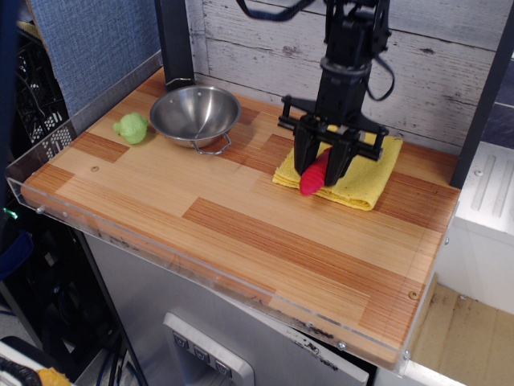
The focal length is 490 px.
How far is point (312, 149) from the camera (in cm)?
46.2
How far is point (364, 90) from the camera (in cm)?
43.6
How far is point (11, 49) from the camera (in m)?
0.141
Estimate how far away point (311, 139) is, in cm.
44.9
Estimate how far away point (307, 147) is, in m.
0.448
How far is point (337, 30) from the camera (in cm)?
38.6
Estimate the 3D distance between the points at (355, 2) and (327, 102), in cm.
9.3
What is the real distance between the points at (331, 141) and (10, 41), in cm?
32.9
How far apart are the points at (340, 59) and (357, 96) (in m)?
0.045
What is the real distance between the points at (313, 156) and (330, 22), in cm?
12.9
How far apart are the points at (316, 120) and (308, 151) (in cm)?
3.0
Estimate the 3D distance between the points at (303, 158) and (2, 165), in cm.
32.5
